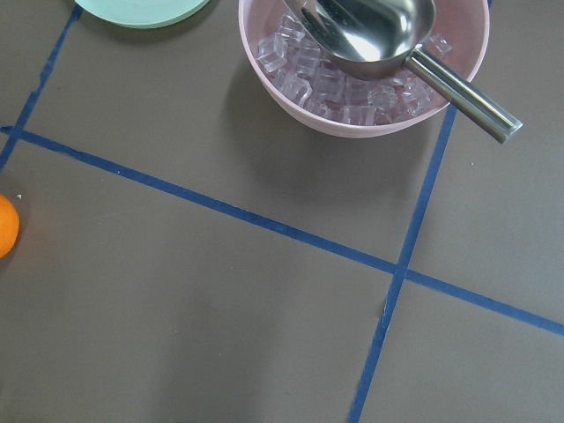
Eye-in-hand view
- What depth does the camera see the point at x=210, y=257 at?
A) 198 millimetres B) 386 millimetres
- B
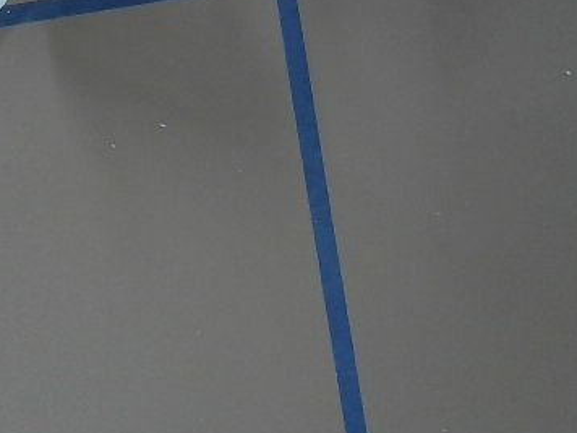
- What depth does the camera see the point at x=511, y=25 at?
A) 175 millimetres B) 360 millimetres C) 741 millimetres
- B
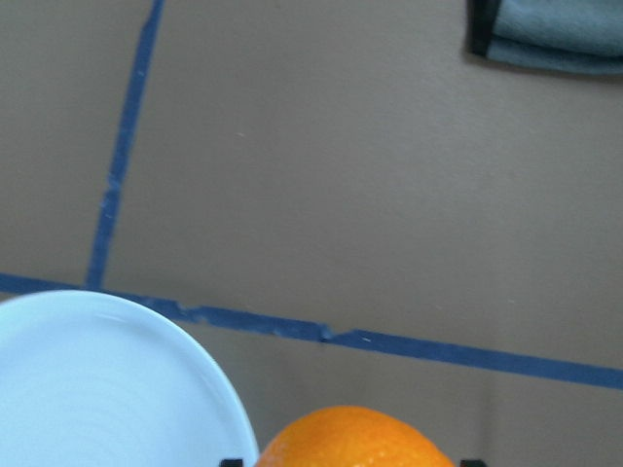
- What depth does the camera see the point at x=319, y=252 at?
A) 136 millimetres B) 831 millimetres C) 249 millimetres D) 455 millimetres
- C
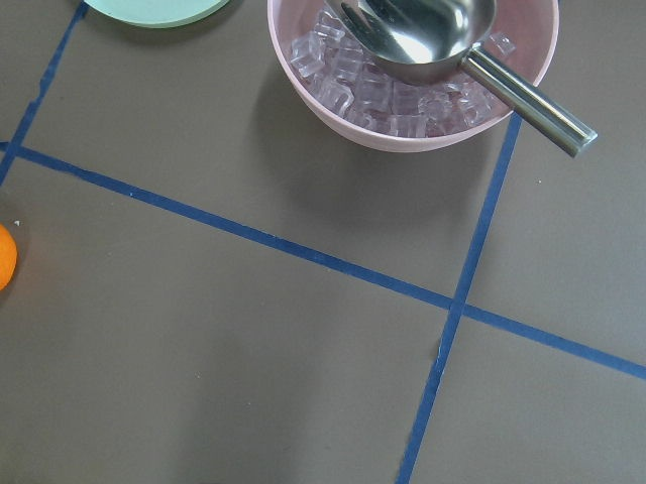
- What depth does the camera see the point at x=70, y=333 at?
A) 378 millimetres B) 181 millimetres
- A
